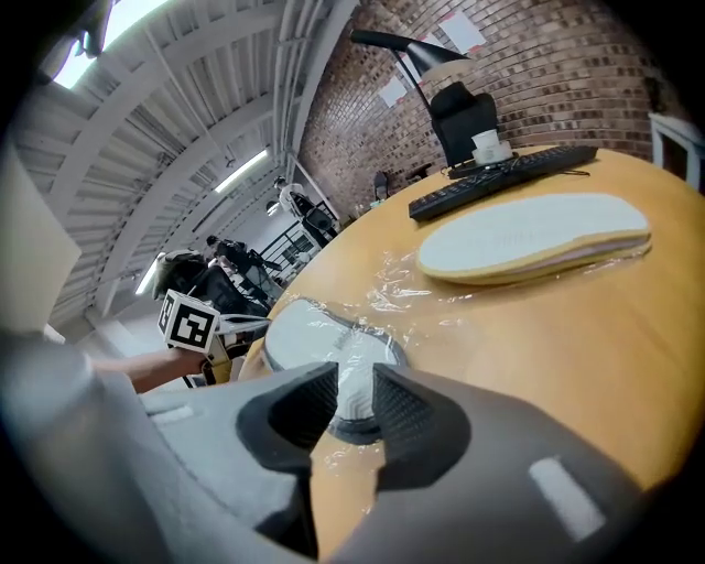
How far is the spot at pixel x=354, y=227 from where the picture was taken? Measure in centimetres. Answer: 61.5 cm
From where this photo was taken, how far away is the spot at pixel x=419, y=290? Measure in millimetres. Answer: 185 mm
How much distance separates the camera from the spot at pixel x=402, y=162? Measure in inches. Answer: 69.1 in
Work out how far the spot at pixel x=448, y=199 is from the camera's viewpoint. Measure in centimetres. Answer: 25.0 cm
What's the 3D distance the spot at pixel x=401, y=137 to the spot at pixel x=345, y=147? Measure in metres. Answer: 1.173 m
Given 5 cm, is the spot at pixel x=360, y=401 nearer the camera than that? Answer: No
